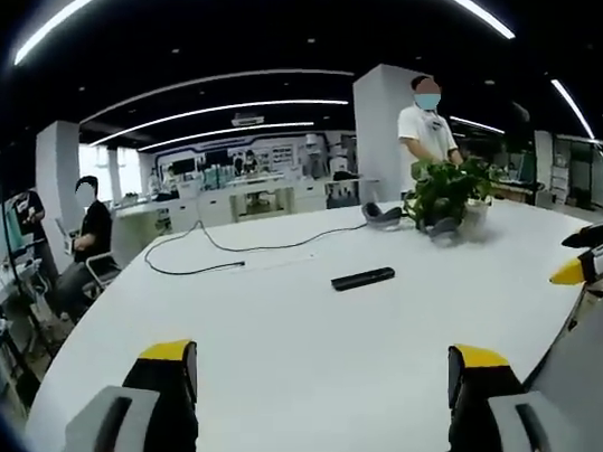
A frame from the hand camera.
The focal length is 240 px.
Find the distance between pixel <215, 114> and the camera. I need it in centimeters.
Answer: 419 centimeters
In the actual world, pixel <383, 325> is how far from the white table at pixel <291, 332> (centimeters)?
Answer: 15 centimeters
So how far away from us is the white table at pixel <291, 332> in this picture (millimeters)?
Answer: 366 millimeters
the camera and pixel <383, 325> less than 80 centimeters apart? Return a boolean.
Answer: true
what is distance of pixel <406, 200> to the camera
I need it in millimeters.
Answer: 861 millimeters
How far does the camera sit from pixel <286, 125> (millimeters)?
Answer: 4498 millimeters
